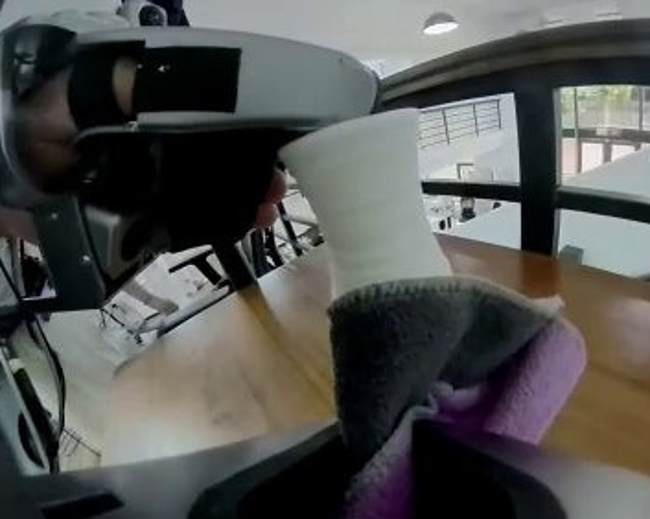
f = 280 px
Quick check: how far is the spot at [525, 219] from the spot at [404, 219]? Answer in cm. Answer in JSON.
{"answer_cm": 41.7}
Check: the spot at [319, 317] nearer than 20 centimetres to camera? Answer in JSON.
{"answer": false}
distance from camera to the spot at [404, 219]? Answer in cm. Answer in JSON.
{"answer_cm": 10.5}
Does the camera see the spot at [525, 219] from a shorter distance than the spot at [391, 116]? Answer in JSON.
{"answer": false}
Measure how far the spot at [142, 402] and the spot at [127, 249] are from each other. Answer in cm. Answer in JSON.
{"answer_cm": 33.7}
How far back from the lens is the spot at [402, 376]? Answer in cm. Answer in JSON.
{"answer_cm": 8.4}
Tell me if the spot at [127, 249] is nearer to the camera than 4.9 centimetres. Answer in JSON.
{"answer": false}
